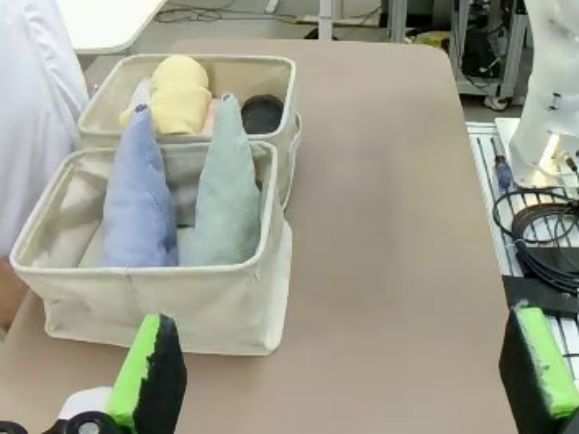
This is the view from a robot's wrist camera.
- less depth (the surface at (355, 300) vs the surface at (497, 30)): the surface at (355, 300)
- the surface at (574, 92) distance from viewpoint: 98 centimetres
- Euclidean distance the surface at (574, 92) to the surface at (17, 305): 101 centimetres
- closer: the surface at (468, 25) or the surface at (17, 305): the surface at (17, 305)
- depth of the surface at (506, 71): 252 centimetres
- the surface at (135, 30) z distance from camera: 134 centimetres
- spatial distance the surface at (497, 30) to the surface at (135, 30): 195 centimetres
